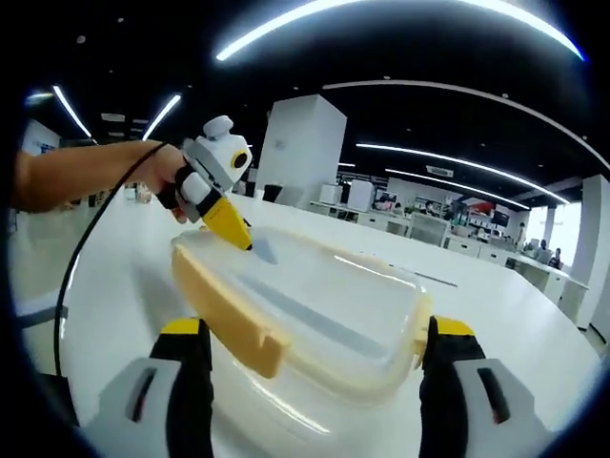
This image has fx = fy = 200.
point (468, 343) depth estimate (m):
0.061
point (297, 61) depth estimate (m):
2.144
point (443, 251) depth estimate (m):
0.822
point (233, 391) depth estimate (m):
0.097
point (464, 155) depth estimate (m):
3.579
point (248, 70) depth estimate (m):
2.369
